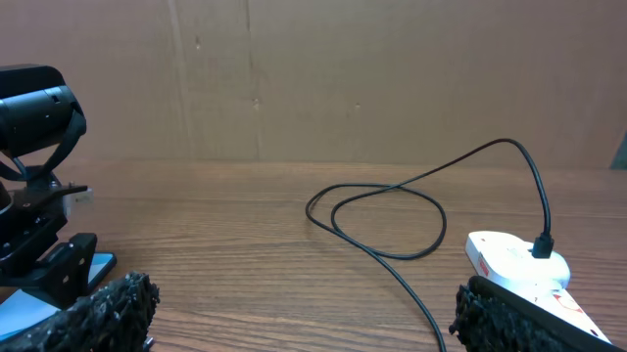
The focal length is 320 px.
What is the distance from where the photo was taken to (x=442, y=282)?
1.119 feet

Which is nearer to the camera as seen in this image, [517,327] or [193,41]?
[517,327]

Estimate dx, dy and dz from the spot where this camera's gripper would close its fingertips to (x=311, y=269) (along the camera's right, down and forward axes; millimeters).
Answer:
(1, 74, 269)

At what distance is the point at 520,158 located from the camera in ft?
1.947

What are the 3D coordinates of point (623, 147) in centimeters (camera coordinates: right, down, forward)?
(56.3, -5.0, 56.7)

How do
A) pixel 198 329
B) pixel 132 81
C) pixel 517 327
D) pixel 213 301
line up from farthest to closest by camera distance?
pixel 132 81
pixel 213 301
pixel 198 329
pixel 517 327

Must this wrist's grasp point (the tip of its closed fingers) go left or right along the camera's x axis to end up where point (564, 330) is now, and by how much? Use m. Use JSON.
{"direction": "right", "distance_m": 0.051}

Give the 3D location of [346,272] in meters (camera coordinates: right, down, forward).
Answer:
(0.041, 0.110, 0.359)

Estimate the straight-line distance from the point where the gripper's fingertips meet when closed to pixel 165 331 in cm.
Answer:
26.4

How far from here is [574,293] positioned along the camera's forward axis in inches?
12.73

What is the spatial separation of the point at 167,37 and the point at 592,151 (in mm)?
803

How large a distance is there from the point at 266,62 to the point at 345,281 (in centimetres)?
41.0

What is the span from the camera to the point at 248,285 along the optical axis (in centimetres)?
34.3

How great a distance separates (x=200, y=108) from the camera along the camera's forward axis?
24.50 inches

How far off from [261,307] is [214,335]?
0.050m

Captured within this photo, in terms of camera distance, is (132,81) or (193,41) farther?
(132,81)

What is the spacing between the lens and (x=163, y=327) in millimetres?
297

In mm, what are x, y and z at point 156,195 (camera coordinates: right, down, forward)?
(-259, 34, 531)

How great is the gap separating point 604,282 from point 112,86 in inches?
32.15

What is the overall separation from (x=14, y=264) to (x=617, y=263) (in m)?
0.599

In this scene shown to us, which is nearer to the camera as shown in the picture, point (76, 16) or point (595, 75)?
point (595, 75)

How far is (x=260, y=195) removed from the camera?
524 millimetres

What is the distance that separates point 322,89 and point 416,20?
19.2 centimetres

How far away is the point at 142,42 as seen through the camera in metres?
0.583

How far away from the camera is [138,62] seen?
23.55 inches

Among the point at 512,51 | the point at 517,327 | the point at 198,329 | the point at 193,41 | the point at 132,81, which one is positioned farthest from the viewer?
the point at 132,81

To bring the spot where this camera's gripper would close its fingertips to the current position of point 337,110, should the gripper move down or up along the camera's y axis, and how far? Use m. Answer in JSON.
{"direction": "up", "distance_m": 0.155}
